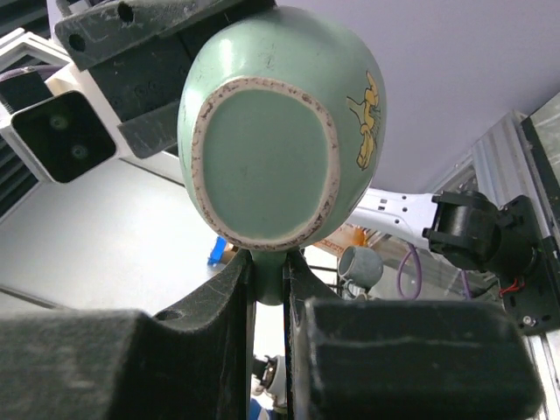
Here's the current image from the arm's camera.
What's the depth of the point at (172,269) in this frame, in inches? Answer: Roughly 87.2 in from the viewpoint.
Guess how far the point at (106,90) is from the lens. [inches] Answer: Approximately 6.9 in.
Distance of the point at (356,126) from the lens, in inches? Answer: 4.0 in.
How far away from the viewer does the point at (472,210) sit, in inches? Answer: Somewhere near 16.0 in.
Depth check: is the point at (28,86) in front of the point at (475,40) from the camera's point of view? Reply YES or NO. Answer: YES
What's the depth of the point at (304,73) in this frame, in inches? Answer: It's roughly 3.7 in from the lens.
